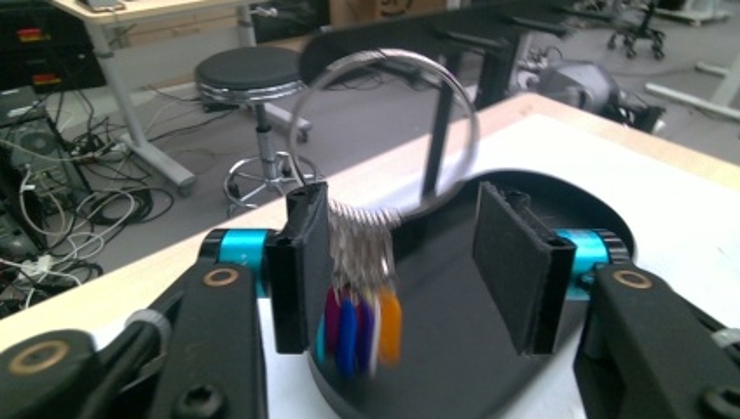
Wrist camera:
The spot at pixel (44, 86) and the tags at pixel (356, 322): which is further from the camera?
the spot at pixel (44, 86)
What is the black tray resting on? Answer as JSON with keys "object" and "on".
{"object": "black tray", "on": "table"}
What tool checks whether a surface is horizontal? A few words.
A spirit level
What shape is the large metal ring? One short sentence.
The large metal ring is circular.
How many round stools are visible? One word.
One
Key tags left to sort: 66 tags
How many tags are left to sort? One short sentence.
There are 66 tags left to sort.
